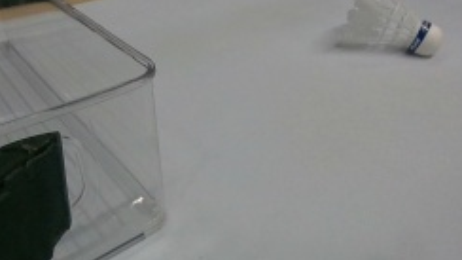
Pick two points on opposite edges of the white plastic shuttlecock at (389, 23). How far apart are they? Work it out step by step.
Physical span: about 7.5 cm
Endpoints: (355, 6), (438, 48)
Apparent span = sqrt((438 - 355)^2 + (48 - 6)^2) = 93 px
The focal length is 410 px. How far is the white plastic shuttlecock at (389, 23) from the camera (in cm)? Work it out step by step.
Depth = focal length * physical span / apparent span = 410 * 7.5 / 93 = 33.1 cm
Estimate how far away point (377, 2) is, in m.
0.319
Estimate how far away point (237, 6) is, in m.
0.428
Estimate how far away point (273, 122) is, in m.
0.259
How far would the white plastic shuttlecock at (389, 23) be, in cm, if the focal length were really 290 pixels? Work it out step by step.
Depth = focal length * physical span / apparent span = 290 * 7.5 / 93 = 23.4 cm
